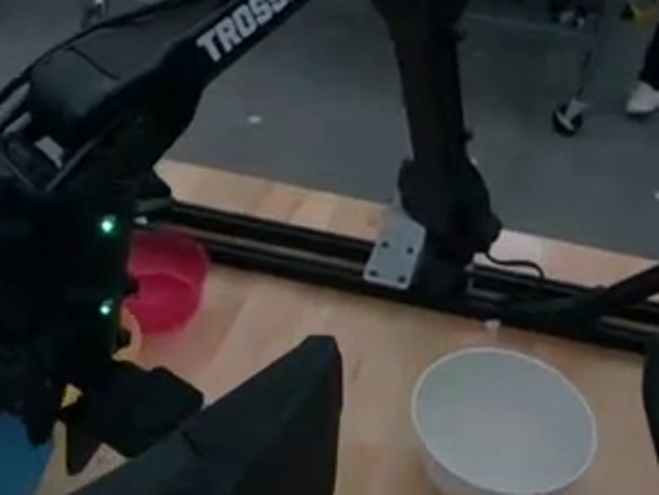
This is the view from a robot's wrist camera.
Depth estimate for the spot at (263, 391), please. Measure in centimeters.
Roughly 8.6 cm.
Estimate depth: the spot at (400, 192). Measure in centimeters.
It's roughly 72.6 cm from the lens.
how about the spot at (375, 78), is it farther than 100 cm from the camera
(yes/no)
Yes.
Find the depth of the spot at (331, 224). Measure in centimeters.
The camera is 89.6 cm from the spot at (331, 224).
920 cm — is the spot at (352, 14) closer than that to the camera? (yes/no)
Yes.
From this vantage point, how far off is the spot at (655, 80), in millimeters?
Close to 2989 mm.
